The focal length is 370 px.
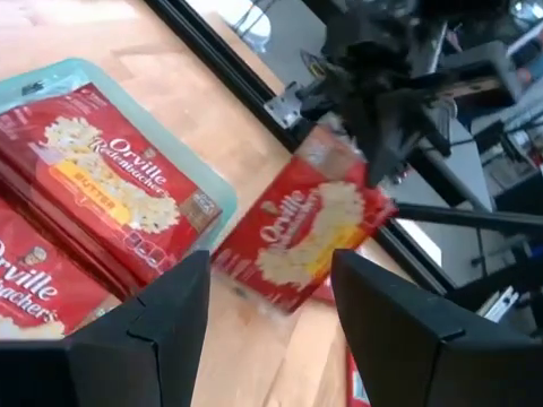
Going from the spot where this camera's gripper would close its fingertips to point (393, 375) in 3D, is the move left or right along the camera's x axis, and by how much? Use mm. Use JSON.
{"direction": "right", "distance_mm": 24}

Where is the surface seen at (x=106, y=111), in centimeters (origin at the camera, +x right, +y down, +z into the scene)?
(-13.4, -7.5, 28.6)

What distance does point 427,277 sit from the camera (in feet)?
2.009

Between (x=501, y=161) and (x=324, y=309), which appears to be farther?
(x=501, y=161)

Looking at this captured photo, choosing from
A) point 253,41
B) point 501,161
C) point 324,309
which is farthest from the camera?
point 501,161

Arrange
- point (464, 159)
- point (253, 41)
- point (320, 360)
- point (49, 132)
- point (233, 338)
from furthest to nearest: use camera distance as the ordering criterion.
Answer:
point (253, 41) → point (464, 159) → point (320, 360) → point (233, 338) → point (49, 132)

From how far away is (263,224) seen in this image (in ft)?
1.018

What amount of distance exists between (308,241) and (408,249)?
14.65 inches

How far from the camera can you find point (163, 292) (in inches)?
2.96

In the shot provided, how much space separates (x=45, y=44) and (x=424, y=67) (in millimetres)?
372

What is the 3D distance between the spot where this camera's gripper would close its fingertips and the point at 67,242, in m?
0.181

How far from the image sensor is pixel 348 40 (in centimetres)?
29.3

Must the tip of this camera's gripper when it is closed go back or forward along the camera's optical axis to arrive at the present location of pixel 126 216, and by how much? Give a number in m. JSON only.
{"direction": "forward", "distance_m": 0.141}

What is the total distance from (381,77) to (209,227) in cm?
19.2

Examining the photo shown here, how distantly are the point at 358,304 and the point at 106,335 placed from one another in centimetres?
5.7

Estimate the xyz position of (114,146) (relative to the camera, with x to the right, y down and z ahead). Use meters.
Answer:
(-0.123, -0.045, 0.278)

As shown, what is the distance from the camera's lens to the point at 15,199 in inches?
8.79

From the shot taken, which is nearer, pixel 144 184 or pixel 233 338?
pixel 144 184

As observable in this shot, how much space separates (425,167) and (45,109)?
0.827m

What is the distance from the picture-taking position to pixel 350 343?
3.74 inches

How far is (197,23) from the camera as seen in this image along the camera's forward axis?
0.588m

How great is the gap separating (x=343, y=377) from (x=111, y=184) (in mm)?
297

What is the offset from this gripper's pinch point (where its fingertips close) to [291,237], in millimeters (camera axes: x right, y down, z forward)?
(16, 9, 204)

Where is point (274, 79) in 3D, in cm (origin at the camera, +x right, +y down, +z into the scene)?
(0.4, -23.4, 69.8)

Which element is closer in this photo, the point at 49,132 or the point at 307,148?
the point at 49,132

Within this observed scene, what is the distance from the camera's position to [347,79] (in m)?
0.328

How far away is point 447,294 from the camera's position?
2.036 ft
